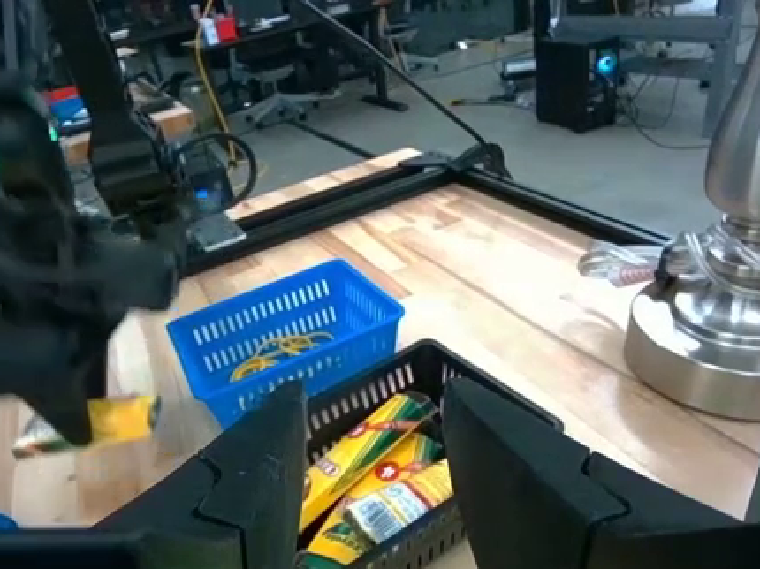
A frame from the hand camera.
<question>In this wrist-cam shot, is the black tray located at (426, 364) on the left or the right side of the fingers?</question>
<answer>right</answer>
<question>Which side of the fingers is the yellow packet located at (407, 409) on, and how far over?</question>
<answer>1.3 inches right</answer>
<question>How far in front of the end effector tip, along its axis, is the yellow packet located at (407, 409)?</question>
<answer>7.9 inches</answer>
<question>How far forward, along the gripper's axis, is the black tray located at (426, 364) from the tips of the jaws?</question>
<answer>9.3 inches</answer>
